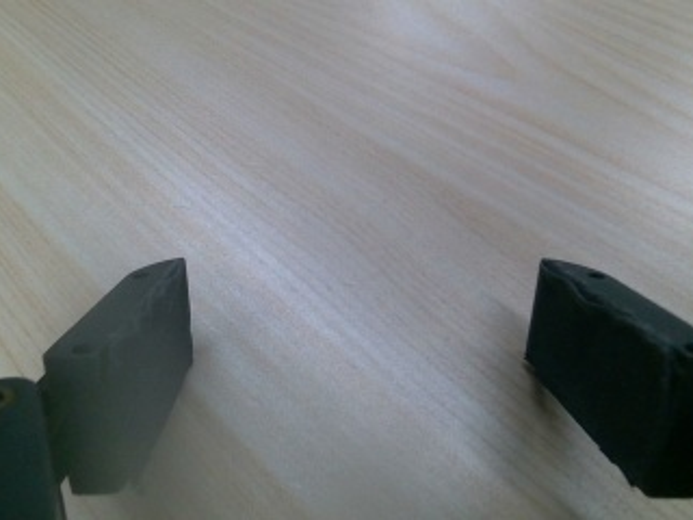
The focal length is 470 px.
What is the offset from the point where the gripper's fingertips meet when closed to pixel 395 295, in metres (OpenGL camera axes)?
(0.010, -0.002, -0.001)

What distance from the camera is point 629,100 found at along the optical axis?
0.492 feet

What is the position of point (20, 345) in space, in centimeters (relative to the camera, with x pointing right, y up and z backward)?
(-7.5, -2.0, -10.3)

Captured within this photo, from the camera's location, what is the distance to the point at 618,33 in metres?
0.17

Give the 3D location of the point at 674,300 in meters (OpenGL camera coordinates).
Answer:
(0.078, -0.010, -0.117)

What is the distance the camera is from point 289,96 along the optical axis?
0.474 ft

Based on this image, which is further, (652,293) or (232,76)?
(232,76)

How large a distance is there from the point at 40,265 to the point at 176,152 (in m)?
0.05

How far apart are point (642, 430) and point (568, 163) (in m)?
0.09

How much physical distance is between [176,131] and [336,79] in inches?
2.07

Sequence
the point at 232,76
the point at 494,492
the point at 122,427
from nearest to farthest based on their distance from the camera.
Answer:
1. the point at 122,427
2. the point at 494,492
3. the point at 232,76

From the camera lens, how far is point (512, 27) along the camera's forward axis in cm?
16.5

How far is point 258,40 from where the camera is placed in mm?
157

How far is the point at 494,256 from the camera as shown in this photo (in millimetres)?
120

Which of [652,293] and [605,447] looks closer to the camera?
[605,447]

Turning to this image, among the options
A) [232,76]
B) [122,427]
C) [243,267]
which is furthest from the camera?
[232,76]

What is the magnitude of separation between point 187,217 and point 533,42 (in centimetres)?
12.8

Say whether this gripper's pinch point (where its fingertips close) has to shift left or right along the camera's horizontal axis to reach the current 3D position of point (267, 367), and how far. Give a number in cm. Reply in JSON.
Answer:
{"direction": "left", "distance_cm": 1.9}

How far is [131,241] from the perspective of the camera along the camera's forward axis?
0.384 feet

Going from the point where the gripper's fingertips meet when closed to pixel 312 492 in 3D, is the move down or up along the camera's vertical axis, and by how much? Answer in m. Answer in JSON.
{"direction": "down", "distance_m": 0.039}

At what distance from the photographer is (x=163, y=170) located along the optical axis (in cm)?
12.9

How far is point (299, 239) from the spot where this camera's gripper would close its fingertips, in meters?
0.02

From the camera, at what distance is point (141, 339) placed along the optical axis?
0.07 meters

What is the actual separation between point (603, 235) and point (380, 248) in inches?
2.28

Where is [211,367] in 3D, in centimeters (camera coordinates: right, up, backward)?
(-3.0, -2.4, -10.3)

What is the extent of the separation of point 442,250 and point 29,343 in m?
0.10

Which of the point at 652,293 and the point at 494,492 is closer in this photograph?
the point at 494,492
